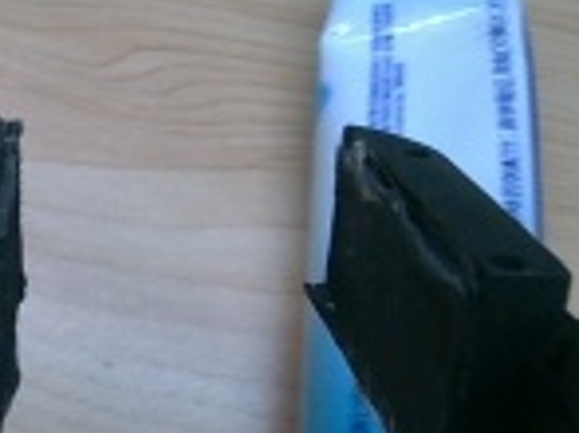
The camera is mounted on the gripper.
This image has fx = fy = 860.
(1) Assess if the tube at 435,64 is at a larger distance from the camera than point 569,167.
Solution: Nope.
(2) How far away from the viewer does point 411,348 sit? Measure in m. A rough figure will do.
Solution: 0.09
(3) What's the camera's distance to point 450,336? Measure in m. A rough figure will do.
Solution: 0.08
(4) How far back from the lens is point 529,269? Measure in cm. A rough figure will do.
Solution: 8
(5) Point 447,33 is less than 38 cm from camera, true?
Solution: Yep.
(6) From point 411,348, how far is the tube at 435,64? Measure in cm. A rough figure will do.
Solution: 12
